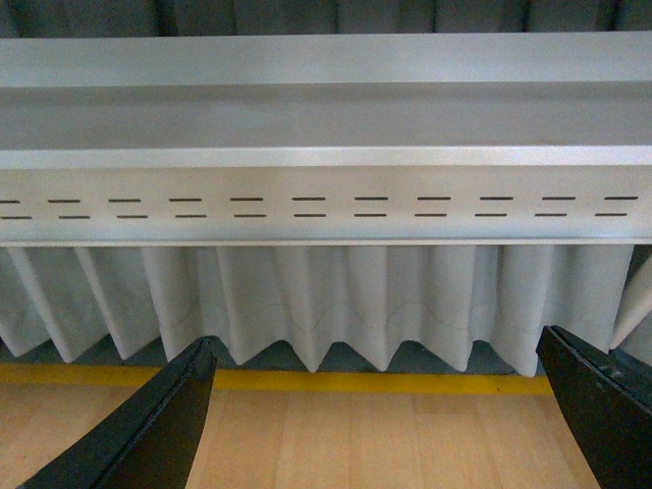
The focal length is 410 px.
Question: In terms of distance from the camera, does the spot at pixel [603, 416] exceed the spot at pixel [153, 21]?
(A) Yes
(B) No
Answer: (B)

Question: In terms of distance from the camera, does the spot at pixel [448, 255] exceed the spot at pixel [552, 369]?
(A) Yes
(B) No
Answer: (A)

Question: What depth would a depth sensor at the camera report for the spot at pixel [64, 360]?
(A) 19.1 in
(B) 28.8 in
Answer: (B)

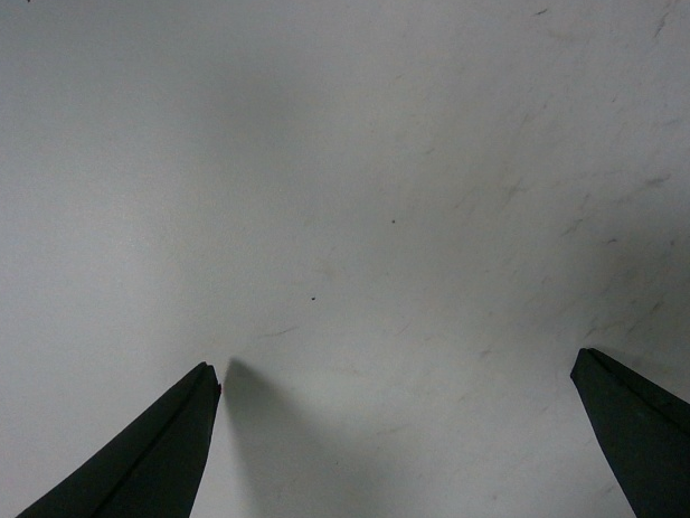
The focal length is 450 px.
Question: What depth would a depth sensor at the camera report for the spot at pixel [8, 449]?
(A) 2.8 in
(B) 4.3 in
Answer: (B)

